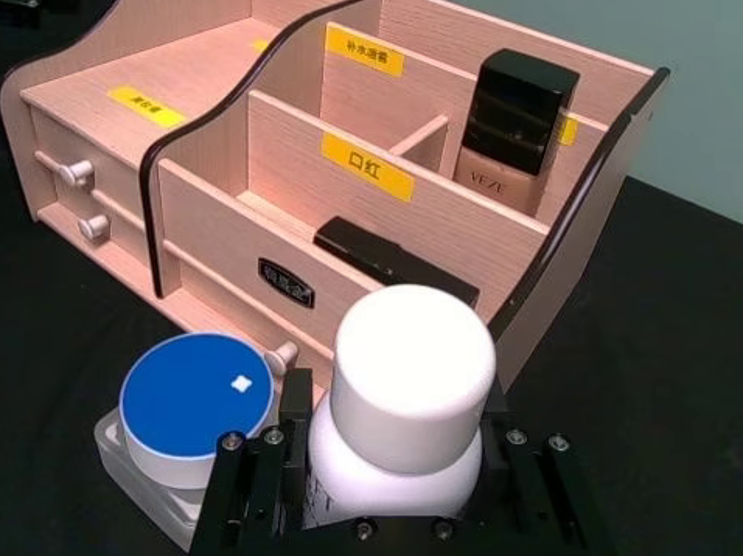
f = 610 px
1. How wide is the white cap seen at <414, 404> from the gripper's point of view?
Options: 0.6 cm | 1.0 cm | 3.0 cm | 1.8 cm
3.0 cm
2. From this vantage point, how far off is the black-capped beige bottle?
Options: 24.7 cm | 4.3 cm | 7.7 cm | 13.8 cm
24.7 cm
